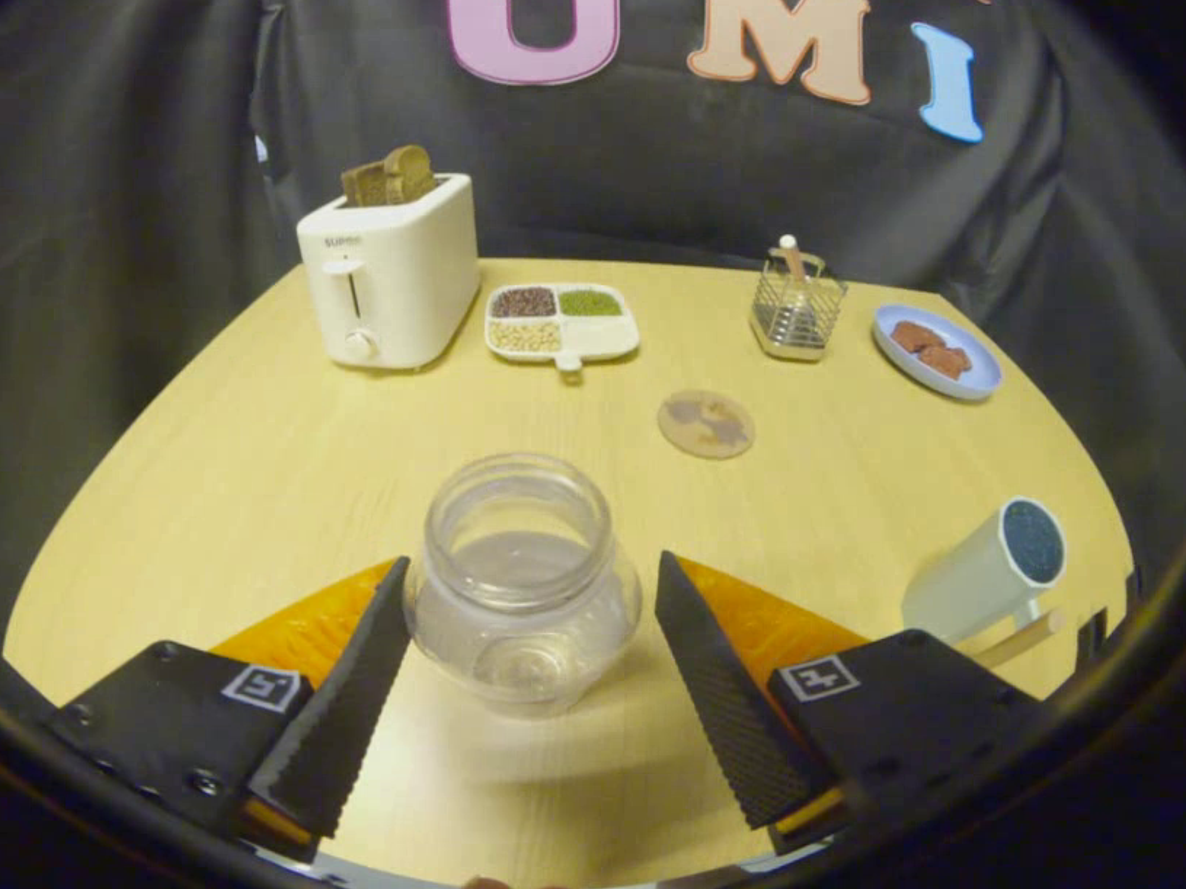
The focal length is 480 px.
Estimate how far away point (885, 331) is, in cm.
50.5
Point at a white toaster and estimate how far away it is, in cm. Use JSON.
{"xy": [392, 255], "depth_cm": 36.2}
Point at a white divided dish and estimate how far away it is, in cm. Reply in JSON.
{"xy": [593, 335], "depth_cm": 47.1}
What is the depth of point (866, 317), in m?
0.556
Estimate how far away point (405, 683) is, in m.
0.205
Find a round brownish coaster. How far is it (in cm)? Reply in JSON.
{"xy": [709, 427], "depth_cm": 37.8}
